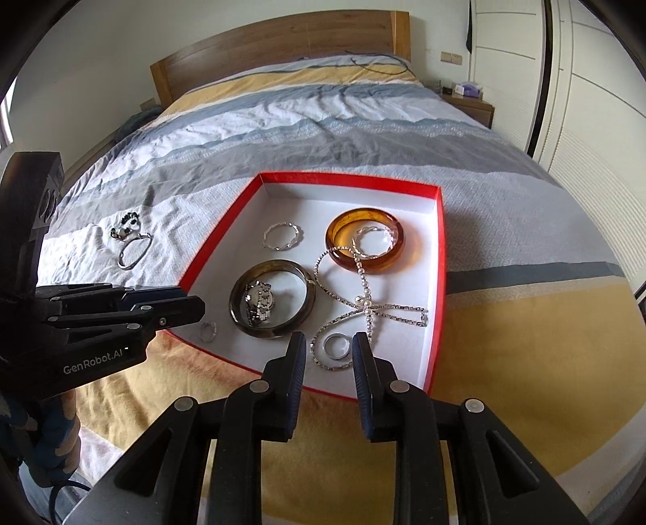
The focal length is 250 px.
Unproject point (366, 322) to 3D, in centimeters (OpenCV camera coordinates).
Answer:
(2.9, 3.6, 18.8)

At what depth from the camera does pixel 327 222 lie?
0.836ft

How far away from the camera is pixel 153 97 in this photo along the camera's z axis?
124.1 cm

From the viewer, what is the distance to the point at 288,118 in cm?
52.2

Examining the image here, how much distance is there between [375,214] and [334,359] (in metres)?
0.15

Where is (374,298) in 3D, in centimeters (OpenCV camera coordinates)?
(3.7, 1.9, 19.9)

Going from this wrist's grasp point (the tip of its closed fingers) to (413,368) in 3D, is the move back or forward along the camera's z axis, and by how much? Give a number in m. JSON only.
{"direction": "forward", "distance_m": 0.033}

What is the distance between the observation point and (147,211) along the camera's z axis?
1.114 feet

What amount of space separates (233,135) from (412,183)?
1.581ft

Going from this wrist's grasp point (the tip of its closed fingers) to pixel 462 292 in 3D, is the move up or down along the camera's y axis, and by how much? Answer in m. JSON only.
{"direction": "up", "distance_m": 0.022}

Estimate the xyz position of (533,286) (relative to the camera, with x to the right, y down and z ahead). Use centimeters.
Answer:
(19.1, 1.1, 17.5)

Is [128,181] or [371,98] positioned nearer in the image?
[128,181]

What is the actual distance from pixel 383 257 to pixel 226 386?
16.3 cm

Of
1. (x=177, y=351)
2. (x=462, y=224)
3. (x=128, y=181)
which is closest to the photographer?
(x=177, y=351)

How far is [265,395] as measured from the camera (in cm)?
7.2

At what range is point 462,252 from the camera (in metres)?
0.21

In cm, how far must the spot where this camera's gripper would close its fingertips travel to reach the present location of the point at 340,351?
5.3

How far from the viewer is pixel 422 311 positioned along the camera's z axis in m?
0.18

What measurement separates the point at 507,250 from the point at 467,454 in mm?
224

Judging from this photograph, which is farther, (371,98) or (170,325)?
(371,98)

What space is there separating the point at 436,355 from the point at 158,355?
0.730ft

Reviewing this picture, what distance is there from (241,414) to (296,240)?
0.20 metres

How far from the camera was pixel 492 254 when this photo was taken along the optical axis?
20.3cm

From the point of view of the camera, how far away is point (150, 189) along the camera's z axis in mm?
381

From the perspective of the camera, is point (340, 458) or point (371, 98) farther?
point (371, 98)

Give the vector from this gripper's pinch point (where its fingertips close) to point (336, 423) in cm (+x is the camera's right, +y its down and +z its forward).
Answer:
(0.4, 5.9, 1.2)

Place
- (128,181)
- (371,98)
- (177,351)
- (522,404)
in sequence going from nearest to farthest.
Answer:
(522,404)
(177,351)
(128,181)
(371,98)
